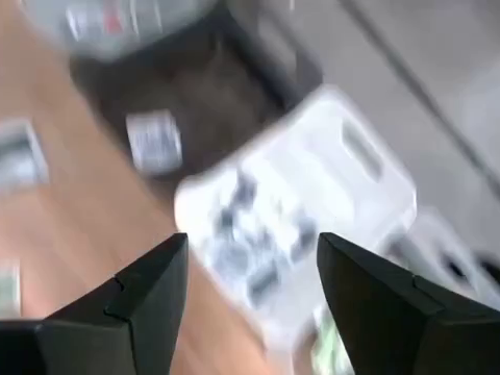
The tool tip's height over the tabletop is 21.9 cm.
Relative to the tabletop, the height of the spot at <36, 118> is 0.0 cm.
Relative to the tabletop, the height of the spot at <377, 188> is 4.9 cm.
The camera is 32.3 cm above the tabletop.
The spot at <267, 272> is 1.6 cm above the tabletop.
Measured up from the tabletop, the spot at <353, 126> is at 7.1 cm.
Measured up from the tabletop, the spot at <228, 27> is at 3.1 cm.
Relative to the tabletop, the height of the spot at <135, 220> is 0.0 cm.
